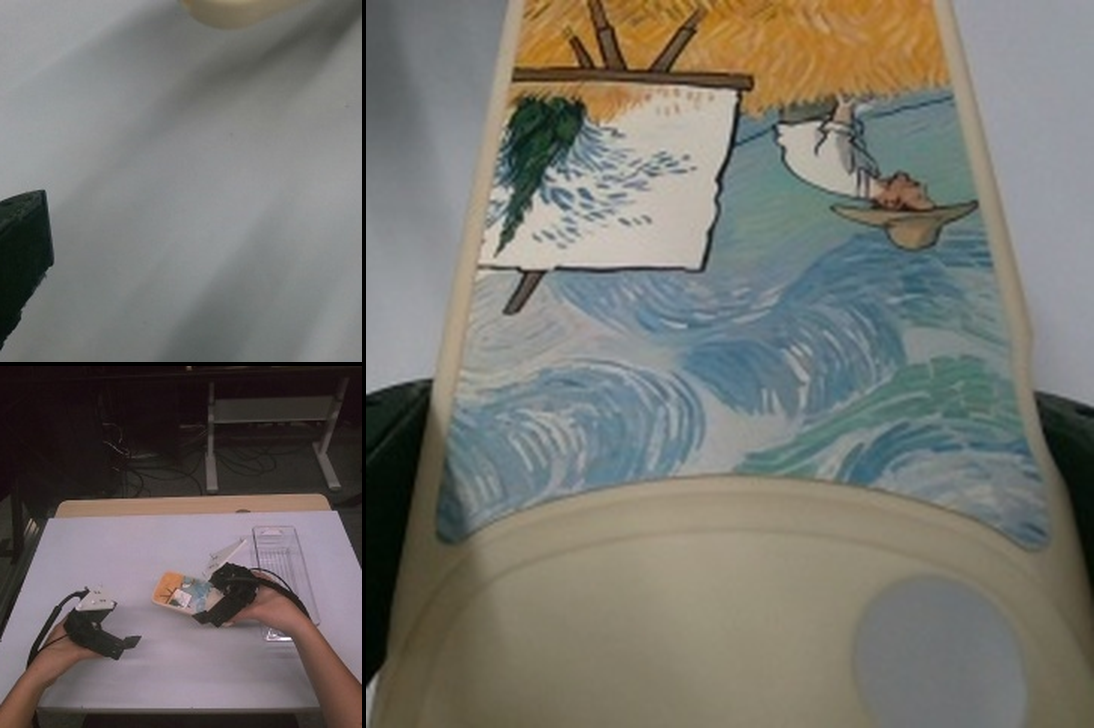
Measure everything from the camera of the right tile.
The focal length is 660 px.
Operator: I'd like the distance from the camera to the case at column 722, row 319. Use mm. Tell me briefly.
Robot: Roughly 76 mm.
Operator: From this vantage point, how far off is the spot at column 1038, row 504? Use mm. Tell me briefly.
Robot: Estimated at 72 mm.
Operator: Estimate the distance between the camera and the spot at column 1019, row 453. Use mm. Tell me briefly.
Robot: Depth: 74 mm.
Operator: Checking: how far is the spot at column 452, row 444 from my camera right now? Use mm. Tell me briefly.
Robot: Somewhere near 70 mm.
Operator: The spot at column 570, row 93 vs the spot at column 433, row 698, which is nearer the lens? Tell me briefly.
Robot: The spot at column 433, row 698.
Operator: What's the distance between the case at column 722, row 319 and the spot at column 701, row 589? Use mm. Tell me briefly.
Robot: About 29 mm apart.
